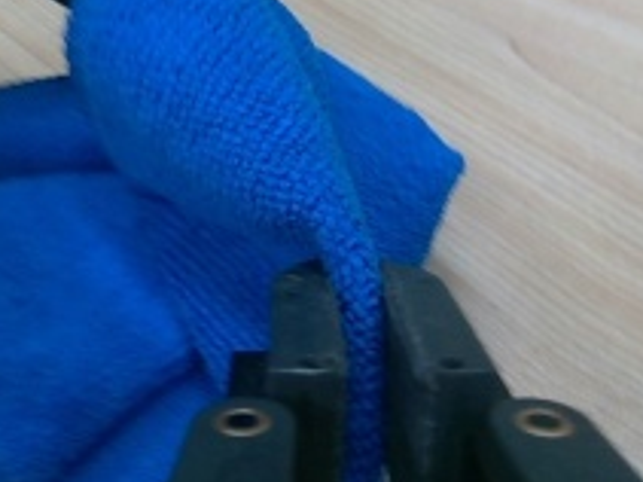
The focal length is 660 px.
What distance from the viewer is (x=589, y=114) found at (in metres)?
0.20

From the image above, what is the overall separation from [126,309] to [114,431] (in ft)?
0.08

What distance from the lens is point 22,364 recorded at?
11.7 centimetres

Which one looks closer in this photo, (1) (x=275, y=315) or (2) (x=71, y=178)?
(1) (x=275, y=315)

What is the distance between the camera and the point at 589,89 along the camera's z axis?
201 mm

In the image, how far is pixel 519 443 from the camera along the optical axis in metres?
0.06

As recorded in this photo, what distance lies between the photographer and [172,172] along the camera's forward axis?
9.9cm

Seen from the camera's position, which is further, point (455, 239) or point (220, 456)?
point (455, 239)

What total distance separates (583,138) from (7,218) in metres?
0.15

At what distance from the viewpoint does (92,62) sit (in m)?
0.10

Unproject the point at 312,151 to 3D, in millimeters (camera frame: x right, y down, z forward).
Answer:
(-1, -12, 92)

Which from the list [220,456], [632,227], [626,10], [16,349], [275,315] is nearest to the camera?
[220,456]

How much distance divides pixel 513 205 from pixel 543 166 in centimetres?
1.7

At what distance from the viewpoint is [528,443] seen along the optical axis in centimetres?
6.4

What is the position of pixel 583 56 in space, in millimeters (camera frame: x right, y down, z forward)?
(80, -57, 210)

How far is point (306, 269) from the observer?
3.89 inches

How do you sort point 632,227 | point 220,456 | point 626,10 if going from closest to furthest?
1. point 220,456
2. point 632,227
3. point 626,10

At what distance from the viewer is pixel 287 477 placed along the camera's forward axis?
0.06 m

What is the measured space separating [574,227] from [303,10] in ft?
0.40

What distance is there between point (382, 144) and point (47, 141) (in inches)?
3.25

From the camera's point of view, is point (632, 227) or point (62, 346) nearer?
point (62, 346)

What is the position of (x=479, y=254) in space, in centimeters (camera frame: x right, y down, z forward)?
(4.0, 0.4, 17.2)

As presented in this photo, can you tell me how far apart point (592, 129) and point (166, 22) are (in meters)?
0.14
